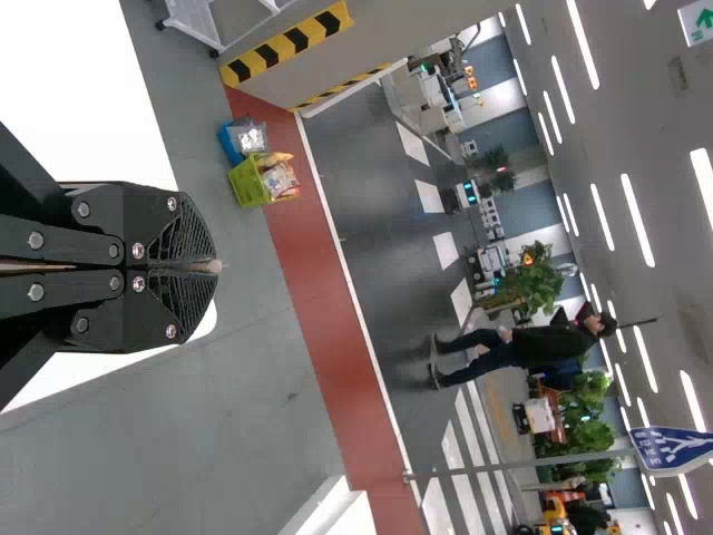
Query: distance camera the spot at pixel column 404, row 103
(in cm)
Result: Approximately 695.3 centimeters
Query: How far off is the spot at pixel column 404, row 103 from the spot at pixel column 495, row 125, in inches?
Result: Approximately 319.5 inches
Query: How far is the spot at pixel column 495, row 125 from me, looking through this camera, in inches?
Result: Approximately 550.6 inches
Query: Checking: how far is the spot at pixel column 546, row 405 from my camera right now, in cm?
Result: Approximately 825.7 centimeters
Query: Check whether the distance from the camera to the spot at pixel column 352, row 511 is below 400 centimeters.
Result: Yep
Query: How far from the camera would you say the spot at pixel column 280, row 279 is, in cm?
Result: Approximately 242.5 centimeters
